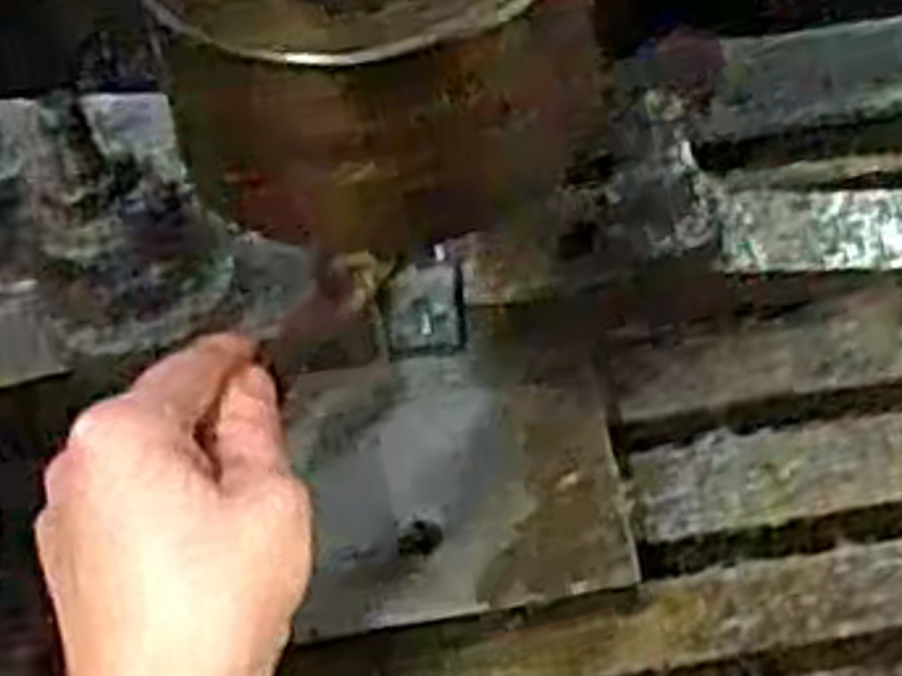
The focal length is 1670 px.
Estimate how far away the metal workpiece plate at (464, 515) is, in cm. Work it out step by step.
Edge pixels: (309, 495), (626, 495)
Actual span: about 10.2 cm
Span in pixels = 626 - 309 = 317 px
Depth = focal length * actual span / span in pixels = 1670 * 10.2 / 317 = 53.7 cm
